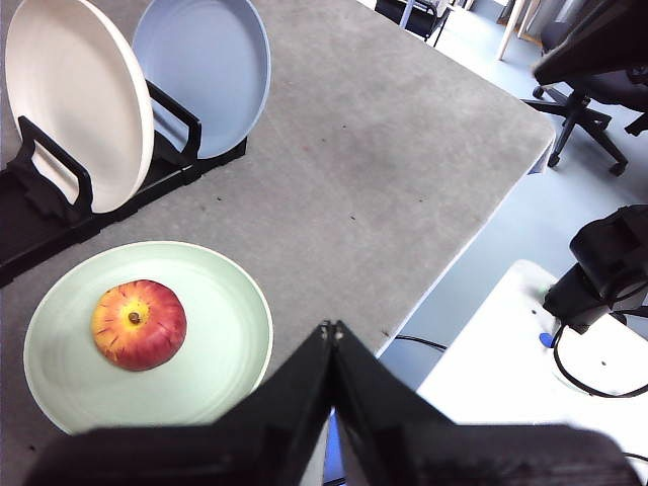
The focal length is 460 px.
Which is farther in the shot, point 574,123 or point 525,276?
point 574,123

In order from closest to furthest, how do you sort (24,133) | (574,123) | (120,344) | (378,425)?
1. (378,425)
2. (120,344)
3. (24,133)
4. (574,123)

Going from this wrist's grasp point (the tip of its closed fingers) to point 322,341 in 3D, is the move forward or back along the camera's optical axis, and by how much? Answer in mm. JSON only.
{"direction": "back", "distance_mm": 19}

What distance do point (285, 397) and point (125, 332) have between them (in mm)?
341

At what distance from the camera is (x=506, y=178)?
717mm

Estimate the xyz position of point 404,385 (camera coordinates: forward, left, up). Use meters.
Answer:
(0.093, -0.015, -0.029)

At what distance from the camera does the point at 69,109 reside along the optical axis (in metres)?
0.472

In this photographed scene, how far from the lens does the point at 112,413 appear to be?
0.375m

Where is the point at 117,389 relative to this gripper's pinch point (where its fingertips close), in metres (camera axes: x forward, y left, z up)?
(0.255, 0.179, -0.096)

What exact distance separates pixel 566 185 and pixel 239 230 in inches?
77.59

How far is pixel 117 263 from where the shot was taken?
0.445 metres

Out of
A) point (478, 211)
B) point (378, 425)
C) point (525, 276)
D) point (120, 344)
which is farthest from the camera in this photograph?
point (478, 211)

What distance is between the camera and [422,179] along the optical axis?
66.7 centimetres

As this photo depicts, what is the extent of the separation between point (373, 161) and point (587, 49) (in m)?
0.445

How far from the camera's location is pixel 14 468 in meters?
0.339

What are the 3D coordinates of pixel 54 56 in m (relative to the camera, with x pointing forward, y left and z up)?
(0.453, 0.272, 0.184)

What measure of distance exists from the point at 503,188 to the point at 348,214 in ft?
0.879

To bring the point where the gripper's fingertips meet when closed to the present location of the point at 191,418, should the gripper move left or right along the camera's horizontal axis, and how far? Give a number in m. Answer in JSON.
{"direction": "left", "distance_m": 0.116}

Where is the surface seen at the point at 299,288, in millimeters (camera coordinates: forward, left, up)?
(499, 35, -48)

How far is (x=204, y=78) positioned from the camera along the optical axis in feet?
1.810

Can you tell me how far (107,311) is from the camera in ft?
1.279

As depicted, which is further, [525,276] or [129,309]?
[525,276]

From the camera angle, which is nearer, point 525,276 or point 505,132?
point 525,276

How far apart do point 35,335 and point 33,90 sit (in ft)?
0.851

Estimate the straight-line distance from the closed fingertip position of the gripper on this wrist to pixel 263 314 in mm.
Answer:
321

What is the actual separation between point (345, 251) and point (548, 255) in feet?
4.855

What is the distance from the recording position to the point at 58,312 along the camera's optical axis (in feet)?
1.329
